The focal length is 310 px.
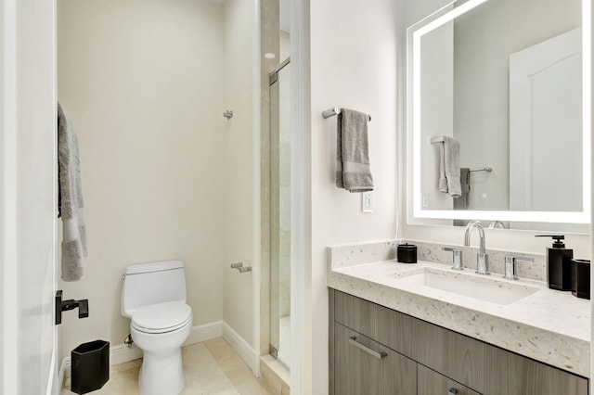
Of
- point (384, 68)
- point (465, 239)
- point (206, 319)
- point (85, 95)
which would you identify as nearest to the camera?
point (465, 239)

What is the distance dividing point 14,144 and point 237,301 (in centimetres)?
228

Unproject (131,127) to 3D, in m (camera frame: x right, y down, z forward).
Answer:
(-1.20, -0.51, 2.23)

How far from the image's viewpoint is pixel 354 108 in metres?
1.57

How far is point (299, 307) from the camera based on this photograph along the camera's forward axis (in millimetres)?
1476

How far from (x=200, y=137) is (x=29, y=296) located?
7.68 ft

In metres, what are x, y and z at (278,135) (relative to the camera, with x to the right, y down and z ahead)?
(-0.12, -0.41, 2.04)

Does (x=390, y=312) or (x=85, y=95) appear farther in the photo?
(x=85, y=95)

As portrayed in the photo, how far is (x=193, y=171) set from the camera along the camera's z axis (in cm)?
247

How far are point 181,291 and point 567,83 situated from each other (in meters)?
2.48

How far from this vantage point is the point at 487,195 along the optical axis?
1452 mm

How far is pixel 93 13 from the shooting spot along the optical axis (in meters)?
2.09

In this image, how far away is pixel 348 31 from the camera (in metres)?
1.55

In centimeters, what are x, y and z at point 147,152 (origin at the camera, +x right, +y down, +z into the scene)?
(-111, -33, 229)

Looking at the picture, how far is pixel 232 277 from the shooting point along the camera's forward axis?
241 centimetres

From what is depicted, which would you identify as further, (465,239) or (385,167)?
(385,167)

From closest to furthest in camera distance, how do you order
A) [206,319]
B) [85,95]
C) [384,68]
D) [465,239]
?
1. [465,239]
2. [384,68]
3. [85,95]
4. [206,319]

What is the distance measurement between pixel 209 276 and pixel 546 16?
2583mm

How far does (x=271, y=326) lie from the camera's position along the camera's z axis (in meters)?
2.05

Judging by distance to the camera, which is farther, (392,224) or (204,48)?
(204,48)

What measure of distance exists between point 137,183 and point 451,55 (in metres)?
2.17

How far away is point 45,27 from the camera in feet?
1.61

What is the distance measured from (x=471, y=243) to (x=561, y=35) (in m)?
0.94
